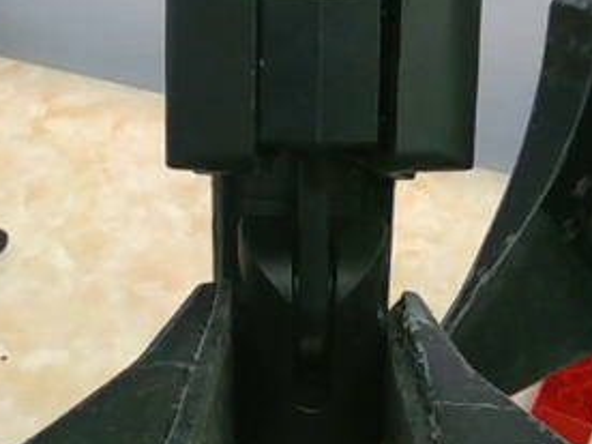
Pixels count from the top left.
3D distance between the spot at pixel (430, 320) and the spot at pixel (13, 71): 71 centimetres.
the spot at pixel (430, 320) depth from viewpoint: 13 centimetres.
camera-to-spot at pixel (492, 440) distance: 9 centimetres.
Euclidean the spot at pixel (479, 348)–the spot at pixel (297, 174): 14 centimetres.
